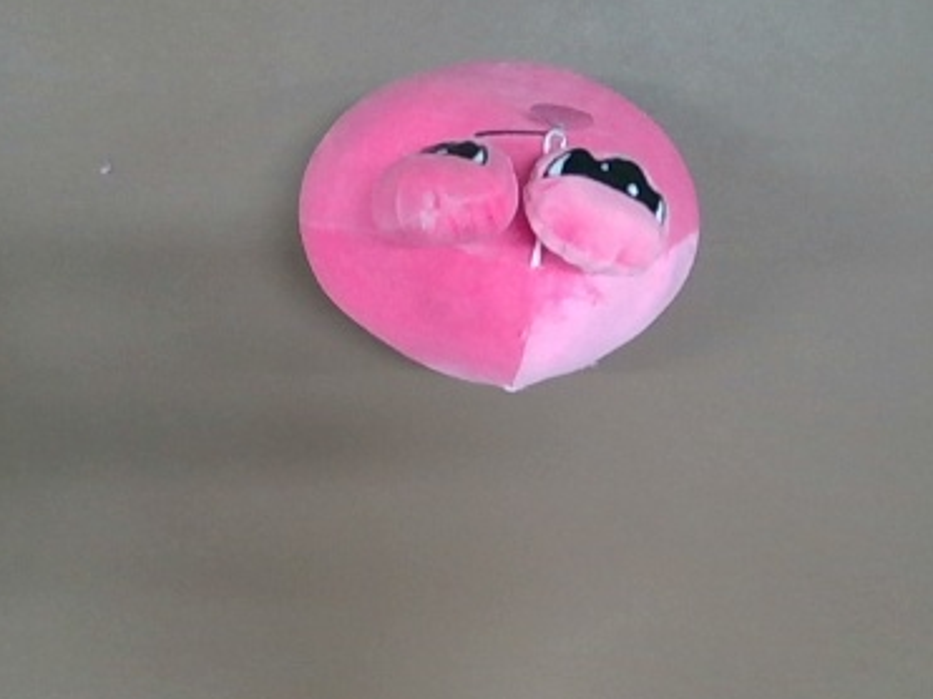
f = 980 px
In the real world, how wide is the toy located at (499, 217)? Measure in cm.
17.3 cm
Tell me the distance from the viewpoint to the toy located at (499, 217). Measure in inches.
13.9 in
